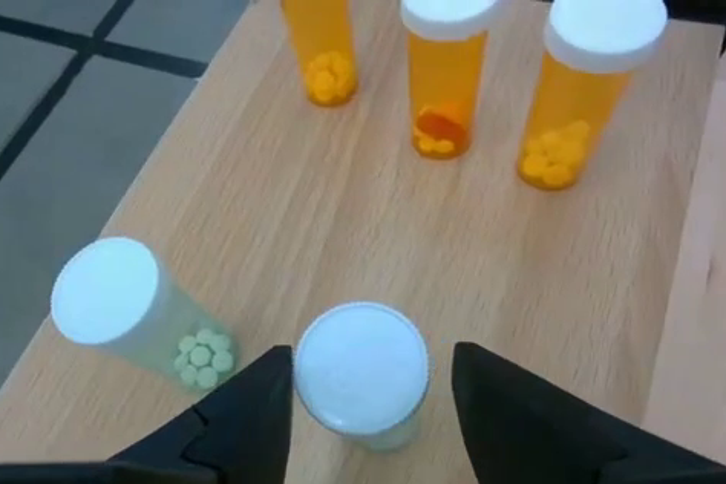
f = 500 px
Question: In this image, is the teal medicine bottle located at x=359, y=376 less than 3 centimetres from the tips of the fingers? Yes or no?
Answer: Yes

